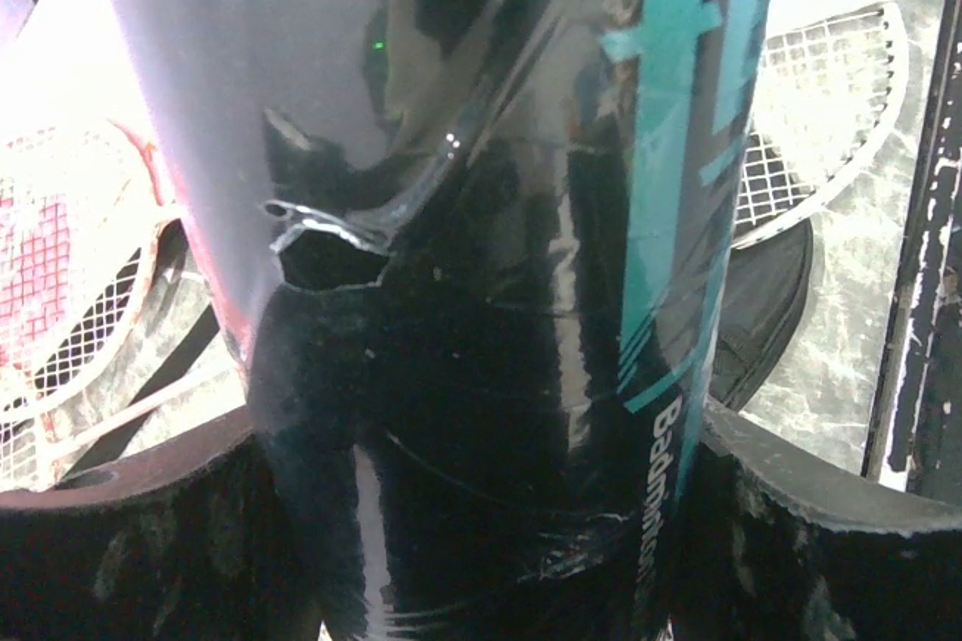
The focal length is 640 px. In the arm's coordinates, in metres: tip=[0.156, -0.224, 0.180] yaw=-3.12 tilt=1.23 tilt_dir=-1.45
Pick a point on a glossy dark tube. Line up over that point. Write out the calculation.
Glossy dark tube: pixel (450, 103)
Going straight down, the gripper lands at: (502, 366)
Gap right in the image ≈ 0.029 m (as if seen from straight overhead; perspective puts the point's pixel left of the landing spot)
Gap up in the image ≈ -0.001 m
Image right, in the arm's axes = (cos(yaw), sin(yaw)) = (cos(-3.12), sin(-3.12)) = (-1.000, -0.022)
Image up, in the arm's axes = (-sin(yaw), cos(yaw)) = (0.022, -1.000)
Move = gap right × image right + gap up × image up = 0.029 × (-1.000, -0.022) + (-0.001) × (0.022, -1.000) = (-0.029, 0.000) m
Goal = tip + move = (0.156, -0.224) + (-0.029, 0.000) = (0.127, -0.224) m
Length of the move = √((-0.029)² + 0.000²) = 0.029 m
Lined up to begin with (within 0.02 m)? 0.029 ≥ 0.02, so no
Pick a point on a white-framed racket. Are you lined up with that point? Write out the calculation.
White-framed racket: pixel (831, 80)
Going straight down, the gripper lands at: (502, 366)
Gap right in the image ≈ 0.115 m
Gap up in the image ≈ 0.169 m
Image right, in the arm's axes = (cos(yaw), sin(yaw)) = (cos(-3.12), sin(-3.12)) = (-1.000, -0.022)
Image up, in the arm's axes = (-sin(yaw), cos(yaw)) = (0.022, -1.000)
Move = gap right × image right + gap up × image up = 0.115 × (-1.000, -0.022) + 0.169 × (0.022, -1.000) = (-0.111, -0.172) m
Goal = tip + move = (0.156, -0.224) + (-0.111, -0.172) = (0.045, -0.396) m
Length of the move = √((-0.111)² + (-0.172)²) = 0.205 m
Lined up (within 0.02 m)? 0.205 ≥ 0.02, so no
